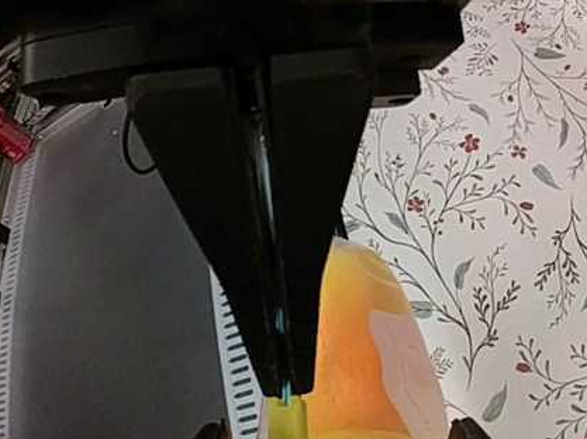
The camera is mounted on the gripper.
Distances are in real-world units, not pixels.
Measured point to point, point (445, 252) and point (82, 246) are 44.0 cm apart.
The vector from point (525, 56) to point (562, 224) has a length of 19.1 cm.
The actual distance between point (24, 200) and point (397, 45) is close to 74.9 cm.
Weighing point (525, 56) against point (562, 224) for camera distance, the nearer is point (562, 224).
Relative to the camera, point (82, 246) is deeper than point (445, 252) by 19.9 cm.
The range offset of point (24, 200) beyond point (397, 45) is 59.2 cm.
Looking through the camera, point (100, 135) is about 67.2 cm away.
